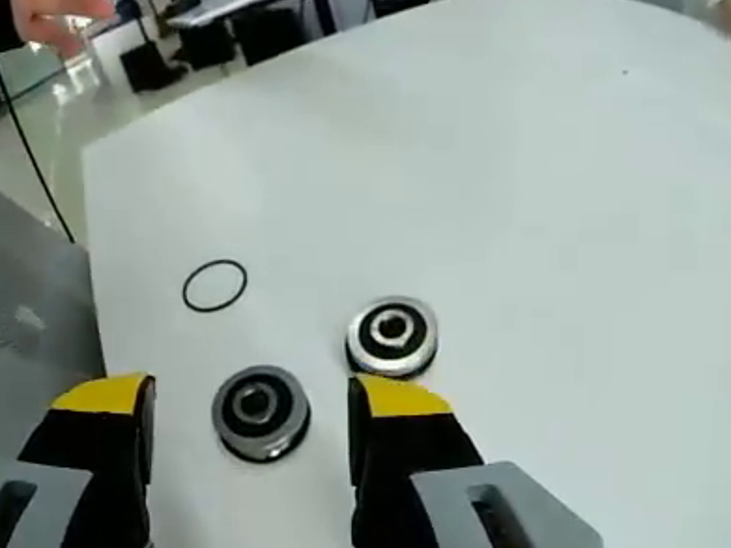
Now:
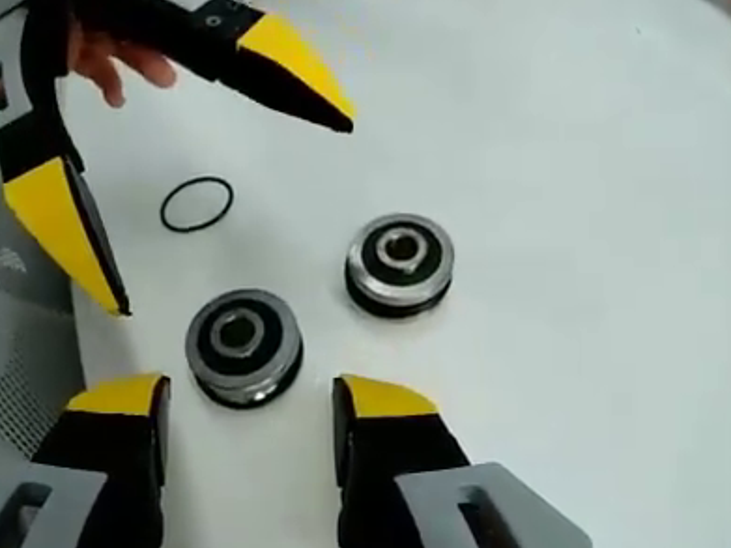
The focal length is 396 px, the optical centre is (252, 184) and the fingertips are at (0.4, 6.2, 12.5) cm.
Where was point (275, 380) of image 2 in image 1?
[288, 439]
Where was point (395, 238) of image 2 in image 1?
[386, 319]
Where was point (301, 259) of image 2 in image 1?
[307, 334]
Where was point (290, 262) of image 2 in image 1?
[297, 337]
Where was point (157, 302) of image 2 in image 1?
[184, 373]
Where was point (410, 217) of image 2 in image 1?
[399, 299]
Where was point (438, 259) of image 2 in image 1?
[423, 334]
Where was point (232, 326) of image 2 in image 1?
[251, 398]
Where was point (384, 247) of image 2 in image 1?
[377, 328]
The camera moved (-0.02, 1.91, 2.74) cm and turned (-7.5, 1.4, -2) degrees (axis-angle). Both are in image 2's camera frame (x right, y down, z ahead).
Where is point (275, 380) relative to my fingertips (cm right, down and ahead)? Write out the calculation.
Match in image 1: (288, 439)
Lens distortion: too large to triangulate
Estimated depth ≈ 11.9 cm
Right of the camera ≈ 0.7 cm
Down from the camera ≈ 6.5 cm
Offset = (right, down, depth) - fingertips = (0.7, 6.5, 11.9) - (0.4, 6.2, 12.5) = (0.3, 0.3, -0.6) cm
Between the fingers? yes
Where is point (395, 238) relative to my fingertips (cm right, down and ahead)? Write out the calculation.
Match in image 1: (386, 319)
Lens distortion: too large to triangulate
Estimated depth ≈ 14.4 cm
Right of the camera ≈ 5.5 cm
Down from the camera ≈ 2.1 cm
Offset = (right, down, depth) - fingertips = (5.5, 2.1, 14.4) - (0.4, 6.2, 12.5) = (5.1, -4.1, 1.9) cm
Between the fingers? no
